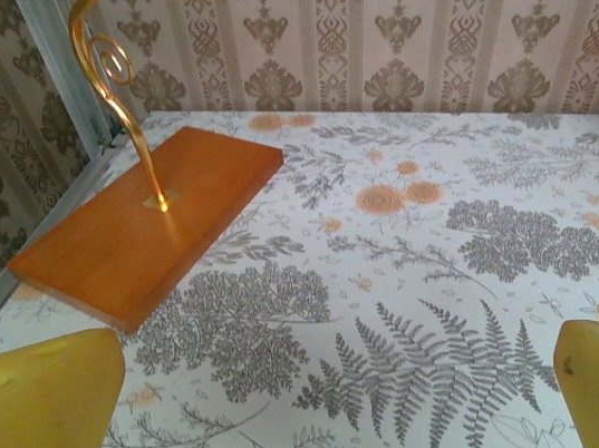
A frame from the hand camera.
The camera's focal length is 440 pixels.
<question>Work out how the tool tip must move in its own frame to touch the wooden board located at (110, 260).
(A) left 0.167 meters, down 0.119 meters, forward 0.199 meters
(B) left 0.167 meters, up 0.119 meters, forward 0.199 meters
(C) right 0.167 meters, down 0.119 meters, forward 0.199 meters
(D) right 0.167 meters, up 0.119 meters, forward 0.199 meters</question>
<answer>(A) left 0.167 meters, down 0.119 meters, forward 0.199 meters</answer>
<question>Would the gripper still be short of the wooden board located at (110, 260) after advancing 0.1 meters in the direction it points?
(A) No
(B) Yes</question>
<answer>(B) Yes</answer>
